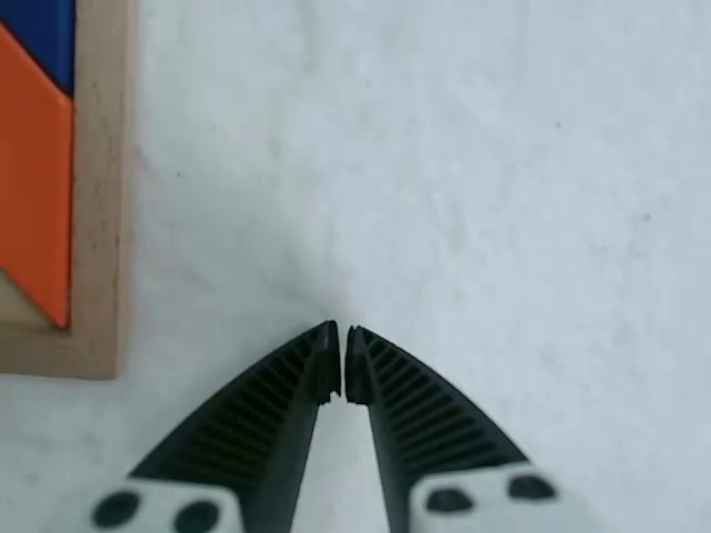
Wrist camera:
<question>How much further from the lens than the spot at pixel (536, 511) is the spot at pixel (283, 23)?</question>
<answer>1.7 inches</answer>
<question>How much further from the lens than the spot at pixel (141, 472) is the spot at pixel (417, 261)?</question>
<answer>1.8 inches</answer>
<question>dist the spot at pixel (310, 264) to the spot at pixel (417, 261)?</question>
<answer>1.1 inches</answer>
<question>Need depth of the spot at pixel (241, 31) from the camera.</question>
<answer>4.6 inches</answer>
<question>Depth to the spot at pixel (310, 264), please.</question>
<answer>5.0 inches</answer>
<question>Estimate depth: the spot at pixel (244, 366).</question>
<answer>5.0 inches</answer>
